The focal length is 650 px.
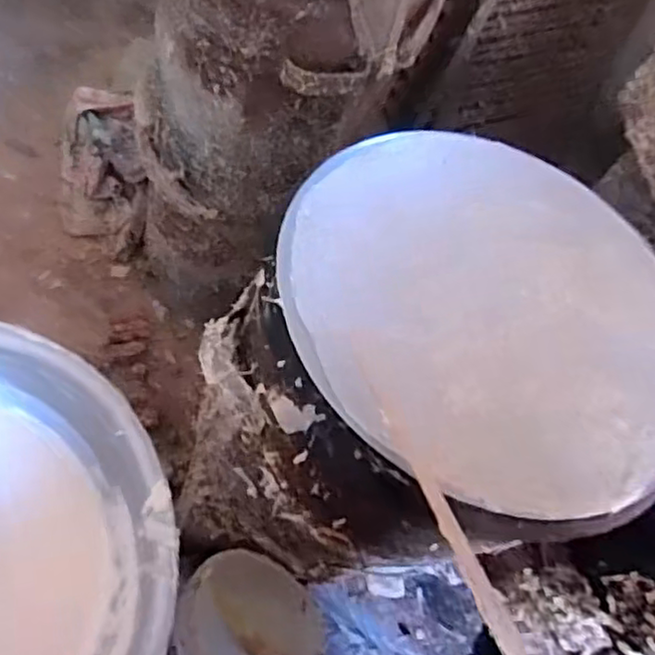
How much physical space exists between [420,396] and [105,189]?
3.883 ft

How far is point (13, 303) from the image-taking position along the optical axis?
4.485 ft

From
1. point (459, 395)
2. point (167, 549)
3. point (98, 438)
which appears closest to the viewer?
point (459, 395)

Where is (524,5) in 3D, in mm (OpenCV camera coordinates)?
(319, -554, 1163)

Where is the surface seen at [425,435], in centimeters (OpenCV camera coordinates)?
(6.5, 7.8, 54.2)

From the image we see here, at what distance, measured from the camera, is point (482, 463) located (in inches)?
21.93

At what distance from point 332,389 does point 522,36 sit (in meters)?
0.934

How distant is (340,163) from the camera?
0.657 meters

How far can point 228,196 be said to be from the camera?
1013 mm

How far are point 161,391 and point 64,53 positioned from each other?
1.007m

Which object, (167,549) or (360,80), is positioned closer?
(167,549)

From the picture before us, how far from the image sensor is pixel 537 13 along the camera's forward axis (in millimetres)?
1190

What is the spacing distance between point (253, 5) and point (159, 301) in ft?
2.837

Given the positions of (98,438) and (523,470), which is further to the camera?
(98,438)

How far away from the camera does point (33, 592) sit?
0.736m

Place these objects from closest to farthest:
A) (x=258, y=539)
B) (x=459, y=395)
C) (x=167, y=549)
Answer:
(x=459, y=395) < (x=167, y=549) < (x=258, y=539)

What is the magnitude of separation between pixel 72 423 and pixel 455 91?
886 mm

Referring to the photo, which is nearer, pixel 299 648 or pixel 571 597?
pixel 571 597

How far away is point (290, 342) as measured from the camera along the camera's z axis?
55.8 centimetres

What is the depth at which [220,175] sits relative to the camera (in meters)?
0.980

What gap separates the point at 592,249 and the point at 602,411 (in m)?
0.157

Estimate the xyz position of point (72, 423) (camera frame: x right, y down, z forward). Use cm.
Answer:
(-31.9, 11.8, 78.0)

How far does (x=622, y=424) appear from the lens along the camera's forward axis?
1.983ft
